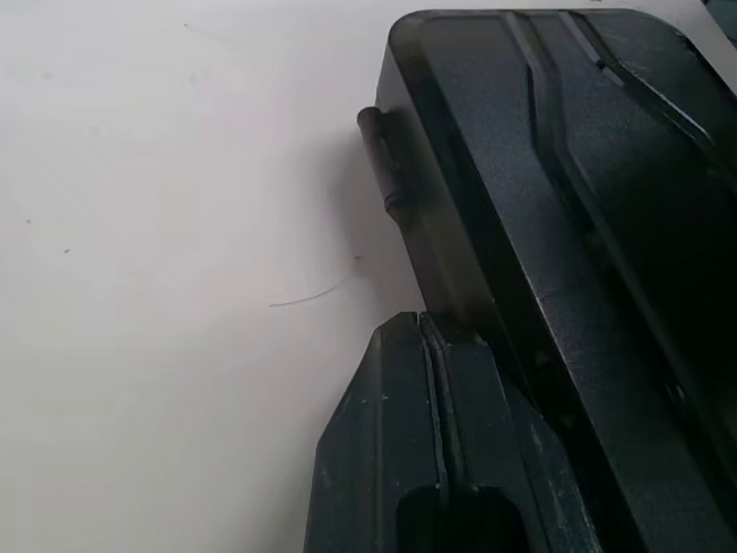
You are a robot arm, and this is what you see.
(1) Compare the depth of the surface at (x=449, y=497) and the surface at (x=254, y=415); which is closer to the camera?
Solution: the surface at (x=449, y=497)
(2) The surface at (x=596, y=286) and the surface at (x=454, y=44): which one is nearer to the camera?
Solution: the surface at (x=596, y=286)
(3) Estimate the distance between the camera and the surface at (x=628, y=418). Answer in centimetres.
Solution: 7.2cm
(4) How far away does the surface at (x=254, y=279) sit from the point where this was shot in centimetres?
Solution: 11.0cm
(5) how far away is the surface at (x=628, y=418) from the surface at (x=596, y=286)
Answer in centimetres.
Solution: 2.2cm
